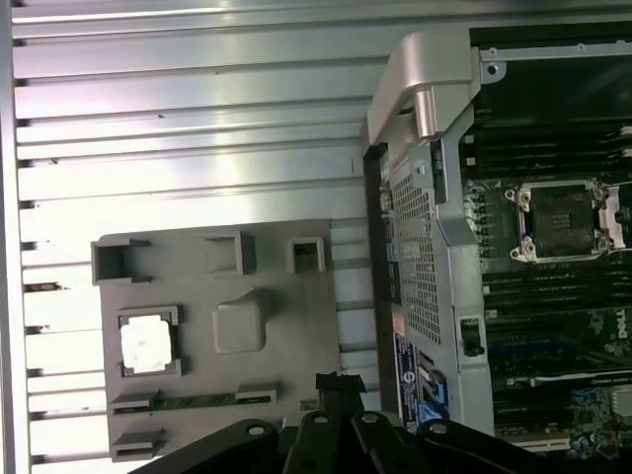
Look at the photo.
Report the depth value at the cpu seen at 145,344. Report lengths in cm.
34.6 centimetres
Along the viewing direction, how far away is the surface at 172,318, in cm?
35.1 centimetres
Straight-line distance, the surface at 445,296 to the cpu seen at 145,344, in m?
0.266 metres
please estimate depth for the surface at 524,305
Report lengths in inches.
14.1 inches
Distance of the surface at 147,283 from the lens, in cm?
36.2 centimetres
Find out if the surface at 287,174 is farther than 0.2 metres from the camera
Yes
